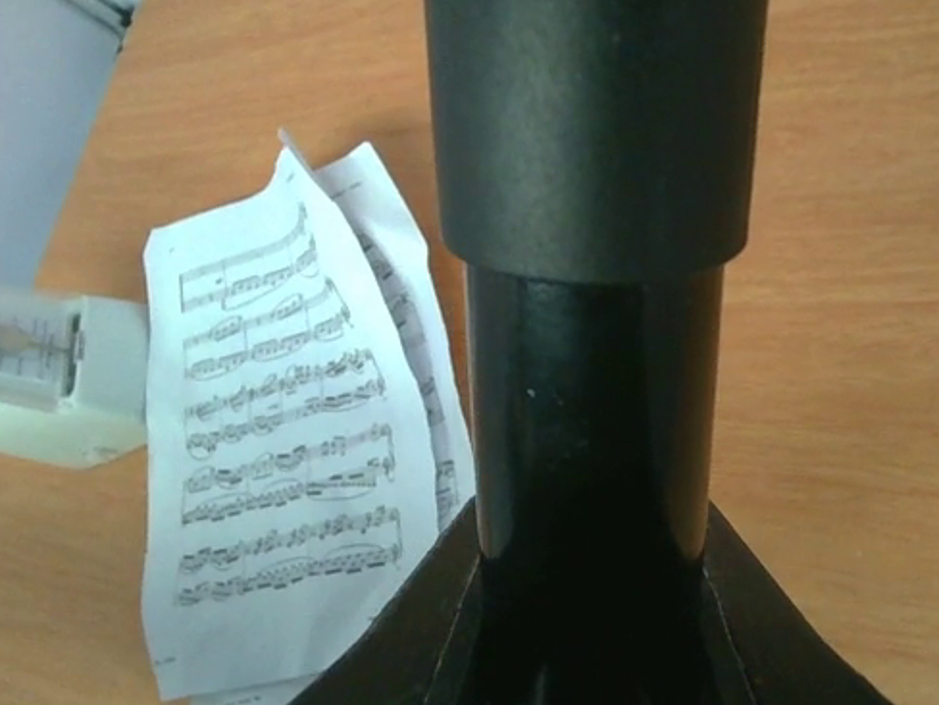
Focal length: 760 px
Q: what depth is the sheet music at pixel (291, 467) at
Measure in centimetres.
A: 44.2 centimetres
